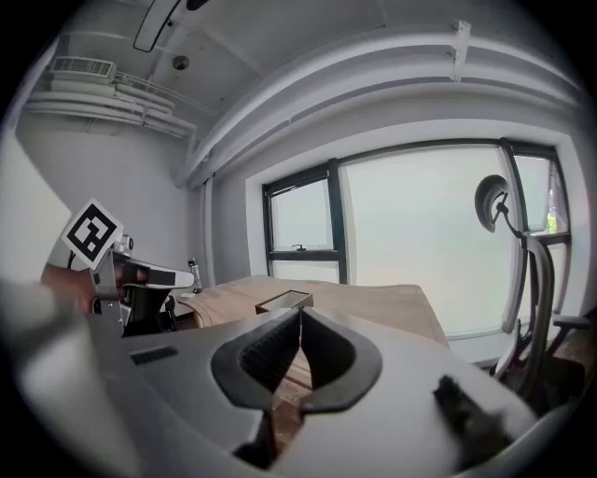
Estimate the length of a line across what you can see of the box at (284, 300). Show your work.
True size ≈ 22.6 cm
Edge pixels: (256, 304), (313, 296)
Apparent size = √((313 − 256)² + (304 − 296)²) = 58 px
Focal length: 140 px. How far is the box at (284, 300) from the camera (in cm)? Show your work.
Depth = focal length × true size ÷ apparent size = 140 × 22.6 ÷ 58 = 54.6 cm
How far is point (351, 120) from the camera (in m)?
0.857
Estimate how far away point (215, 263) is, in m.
1.978
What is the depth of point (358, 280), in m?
1.232
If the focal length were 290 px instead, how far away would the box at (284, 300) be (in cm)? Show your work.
Depth = focal length × true size ÷ apparent size = 290 × 22.6 ÷ 58 = 113.0 cm
